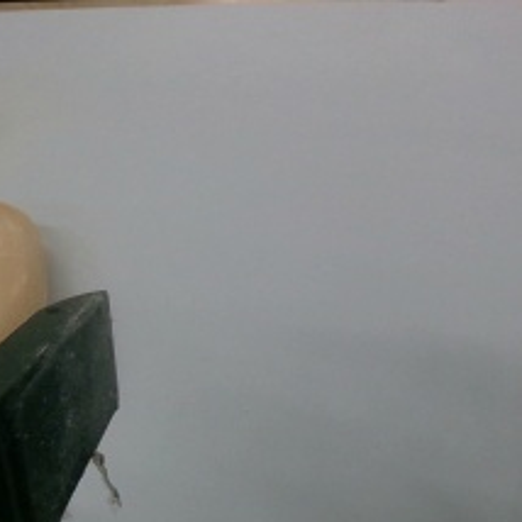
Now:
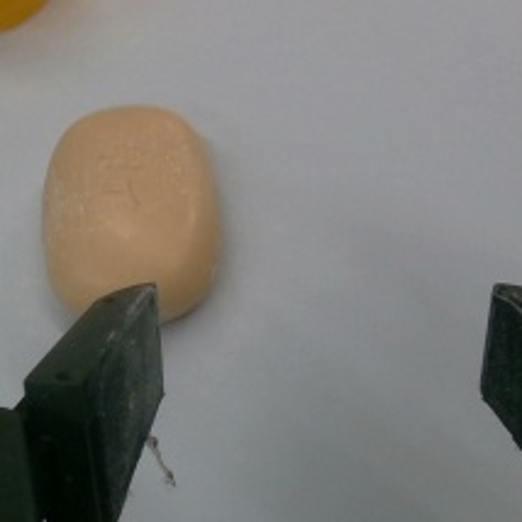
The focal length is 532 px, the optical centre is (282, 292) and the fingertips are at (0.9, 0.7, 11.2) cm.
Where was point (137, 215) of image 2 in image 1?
out of view
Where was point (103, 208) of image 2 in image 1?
out of view
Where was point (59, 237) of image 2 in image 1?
out of view
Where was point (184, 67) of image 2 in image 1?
[27, 176]
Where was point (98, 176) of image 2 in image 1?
out of view
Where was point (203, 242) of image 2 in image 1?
[27, 295]
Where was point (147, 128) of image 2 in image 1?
out of view
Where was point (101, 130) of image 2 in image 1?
out of view
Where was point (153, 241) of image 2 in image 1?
out of view
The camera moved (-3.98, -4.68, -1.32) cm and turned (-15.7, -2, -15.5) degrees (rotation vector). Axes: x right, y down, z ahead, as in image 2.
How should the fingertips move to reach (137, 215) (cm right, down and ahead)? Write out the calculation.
Match in image 1: out of view, so can't triangulate
Depth by eye ≈ 16.5 cm
Right of the camera = (x − centre x) × depth / focal length = (137 − 282) × 16.5 / 532 = -4.5 cm
Down from the camera = (y − centre y) × depth / focal length = (215 − 292) × 16.5 / 532 = -2.4 cm
From the fingertips = (right, down, depth) − fingertips = (-4.5, -2.4, 16.5) − (0.9, 0.7, 11.2) = (-5.4, -3.1, 5.3) cm
Would the fingertips close on that exact spot? no
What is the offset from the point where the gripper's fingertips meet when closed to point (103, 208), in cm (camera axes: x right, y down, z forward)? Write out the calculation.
Match in image 1: out of view, so can't triangulate
Depth by eye ≈ 16.6 cm
Right of the camera = (x − centre x) × depth / focal length = (103 − 282) × 16.6 / 532 = -5.6 cm
Down from the camera = (y − centre y) × depth / focal length = (208 − 292) × 16.6 / 532 = -2.6 cm
From the fingertips = (right, down, depth) − fingertips = (-5.6, -2.6, 16.6) − (0.9, 0.7, 11.2) = (-6.5, -3.3, 5.4) cm
Would the fingertips close on that exact spot? no
